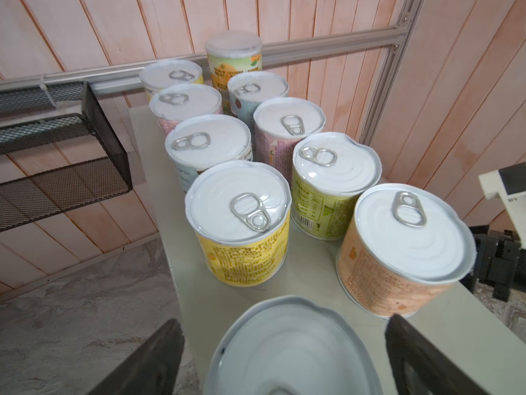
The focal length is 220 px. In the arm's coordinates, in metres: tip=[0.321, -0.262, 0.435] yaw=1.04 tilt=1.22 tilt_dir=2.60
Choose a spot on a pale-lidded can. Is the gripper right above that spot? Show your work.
Pale-lidded can: at (238, 197)
Where the gripper would land: (281, 338)
Gap right in the image ≈ -0.031 m
Gap up in the image ≈ 0.086 m
Image right, in the arm's axes = (cos(yaw), sin(yaw)) = (cos(1.04), sin(1.04)) = (0.506, 0.862)
Image up, in the arm's axes = (-sin(yaw), cos(yaw)) = (-0.862, 0.506)
Move = gap right × image right + gap up × image up = -0.031 × (0.506, 0.862) + 0.086 × (-0.862, 0.506) = (-0.090, 0.017) m
New position = tip + move = (0.321, -0.262) + (-0.090, 0.017) = (0.231, -0.245) m
Distance to move = √((-0.090)² + 0.017²) = 0.092 m
Lined up (within 0.02 m)? 0.092 ≥ 0.02, so no
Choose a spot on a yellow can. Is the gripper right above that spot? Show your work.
Yellow can: at (233, 49)
Where the gripper would land: (281, 338)
Gap right in the image ≈ -0.060 m
Gap up in the image ≈ 0.295 m
Image right, in the arm's axes = (cos(yaw), sin(yaw)) = (cos(1.04), sin(1.04)) = (0.506, 0.862)
Image up, in the arm's axes = (-sin(yaw), cos(yaw)) = (-0.862, 0.506)
Move = gap right × image right + gap up × image up = -0.060 × (0.506, 0.862) + 0.295 × (-0.862, 0.506) = (-0.285, 0.098) m
New position = tip + move = (0.321, -0.262) + (-0.285, 0.098) = (0.036, -0.164) m
Distance to move = √((-0.285)² + 0.098²) = 0.301 m
Lined up (within 0.02 m)? 0.301 ≥ 0.02, so no
